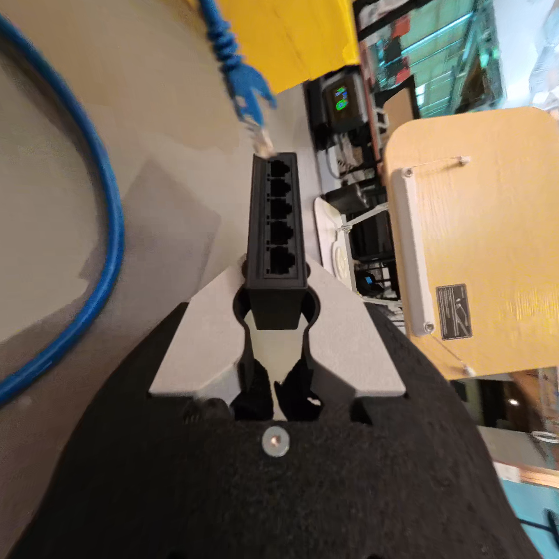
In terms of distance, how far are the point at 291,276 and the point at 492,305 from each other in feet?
1.146

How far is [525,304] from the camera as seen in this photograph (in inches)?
12.07

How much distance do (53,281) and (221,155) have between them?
5.98 inches

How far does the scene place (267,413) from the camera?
0.108 meters

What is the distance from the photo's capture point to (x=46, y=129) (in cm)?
9.8

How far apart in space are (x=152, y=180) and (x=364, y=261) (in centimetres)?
180.2

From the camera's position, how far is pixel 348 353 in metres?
0.073

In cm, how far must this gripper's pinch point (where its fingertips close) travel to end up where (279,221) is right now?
4.9

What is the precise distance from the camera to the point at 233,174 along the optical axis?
0.206 meters

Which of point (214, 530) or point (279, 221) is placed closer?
point (214, 530)

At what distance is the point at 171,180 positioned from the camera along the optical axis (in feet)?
0.485

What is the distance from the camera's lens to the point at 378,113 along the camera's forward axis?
2.336 meters

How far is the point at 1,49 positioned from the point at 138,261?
0.091 m

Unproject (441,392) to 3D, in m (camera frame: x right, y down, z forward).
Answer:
(0.043, 0.030, 0.062)

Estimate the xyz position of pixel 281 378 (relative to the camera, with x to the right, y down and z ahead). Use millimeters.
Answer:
(2, 97, 230)

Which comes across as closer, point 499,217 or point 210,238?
point 210,238

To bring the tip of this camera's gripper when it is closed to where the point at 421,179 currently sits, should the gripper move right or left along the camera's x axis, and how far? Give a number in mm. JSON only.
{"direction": "right", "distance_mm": 187}

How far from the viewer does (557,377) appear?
387.9 cm

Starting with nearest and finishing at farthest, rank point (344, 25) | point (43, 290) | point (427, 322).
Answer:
point (43, 290), point (344, 25), point (427, 322)

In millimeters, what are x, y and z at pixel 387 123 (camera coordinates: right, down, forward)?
(1058, -1535, 2300)

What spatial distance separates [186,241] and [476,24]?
7.406 metres

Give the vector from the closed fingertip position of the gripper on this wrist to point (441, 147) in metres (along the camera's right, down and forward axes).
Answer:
(0.213, -0.158, 0.155)

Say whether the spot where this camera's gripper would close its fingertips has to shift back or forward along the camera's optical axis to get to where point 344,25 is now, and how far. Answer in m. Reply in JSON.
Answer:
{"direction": "forward", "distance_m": 0.057}

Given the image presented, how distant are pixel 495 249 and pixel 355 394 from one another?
0.366 metres

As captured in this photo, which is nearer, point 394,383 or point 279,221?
point 394,383

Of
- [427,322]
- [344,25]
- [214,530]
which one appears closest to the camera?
[214,530]

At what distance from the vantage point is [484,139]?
0.308 m
